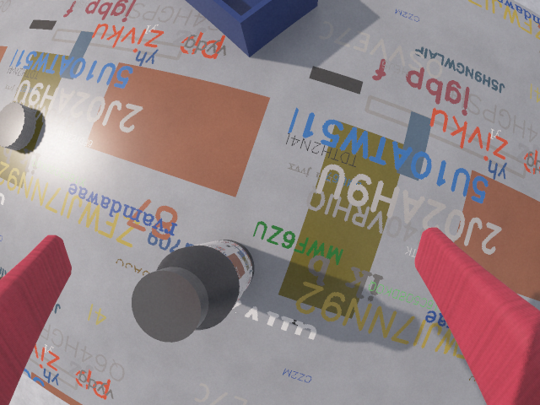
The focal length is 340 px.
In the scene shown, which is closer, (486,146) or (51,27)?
(486,146)

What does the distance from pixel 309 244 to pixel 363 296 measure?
6.0cm

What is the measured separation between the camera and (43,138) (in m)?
0.279

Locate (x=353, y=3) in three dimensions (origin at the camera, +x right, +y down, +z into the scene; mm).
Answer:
(80, -181, 270)

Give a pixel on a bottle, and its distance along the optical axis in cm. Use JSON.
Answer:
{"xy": [187, 294], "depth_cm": 12.6}

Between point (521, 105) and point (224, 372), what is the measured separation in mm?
360

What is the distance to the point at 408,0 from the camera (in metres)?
0.268

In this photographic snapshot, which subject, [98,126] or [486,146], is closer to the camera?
[486,146]

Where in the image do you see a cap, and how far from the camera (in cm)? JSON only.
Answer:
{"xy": [14, 126], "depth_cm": 26.3}

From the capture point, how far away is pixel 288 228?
0.260 m

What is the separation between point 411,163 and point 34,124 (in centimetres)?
35.3

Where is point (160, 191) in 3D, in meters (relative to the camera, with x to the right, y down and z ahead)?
(-0.089, -0.009, 0.268)

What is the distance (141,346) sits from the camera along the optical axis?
26.0 cm

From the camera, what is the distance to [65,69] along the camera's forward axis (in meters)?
0.283

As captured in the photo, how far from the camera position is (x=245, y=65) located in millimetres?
271

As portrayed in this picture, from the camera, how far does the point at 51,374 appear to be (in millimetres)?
263

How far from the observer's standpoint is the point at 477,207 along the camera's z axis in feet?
0.828

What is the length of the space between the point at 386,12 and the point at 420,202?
0.174 metres
